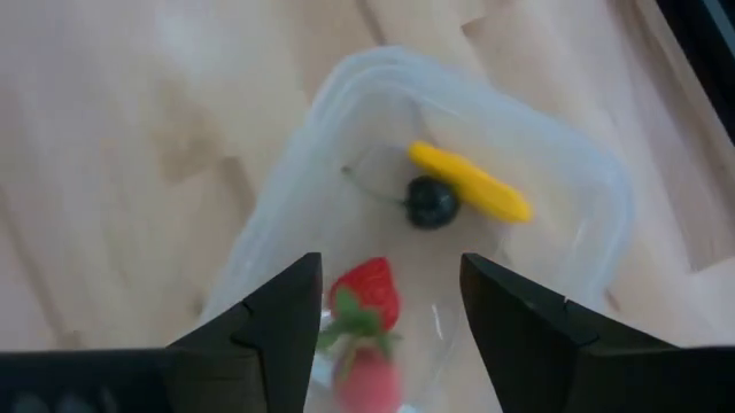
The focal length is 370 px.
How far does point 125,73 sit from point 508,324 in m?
0.213

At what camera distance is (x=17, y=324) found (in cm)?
18.5

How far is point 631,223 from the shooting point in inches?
7.21

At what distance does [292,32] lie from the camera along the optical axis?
0.192m

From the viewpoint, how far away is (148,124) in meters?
0.190

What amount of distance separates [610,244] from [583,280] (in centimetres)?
2.2

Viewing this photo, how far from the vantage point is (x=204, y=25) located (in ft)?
0.632

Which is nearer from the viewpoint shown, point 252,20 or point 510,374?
point 510,374

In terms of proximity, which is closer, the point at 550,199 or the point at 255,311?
the point at 255,311

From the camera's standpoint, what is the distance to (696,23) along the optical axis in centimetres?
17.9

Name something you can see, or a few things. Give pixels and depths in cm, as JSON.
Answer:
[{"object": "dark berry", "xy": [431, 205], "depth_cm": 16.3}]

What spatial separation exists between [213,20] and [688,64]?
0.244m

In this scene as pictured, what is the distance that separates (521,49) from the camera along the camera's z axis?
0.621 feet

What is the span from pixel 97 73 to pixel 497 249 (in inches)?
8.81

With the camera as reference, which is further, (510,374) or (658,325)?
(658,325)

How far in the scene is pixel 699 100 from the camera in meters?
0.186

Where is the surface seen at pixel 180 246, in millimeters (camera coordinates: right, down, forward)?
(-92, 21, 186)

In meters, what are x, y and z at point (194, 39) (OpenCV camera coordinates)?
(-0.089, -0.085, 0.192)
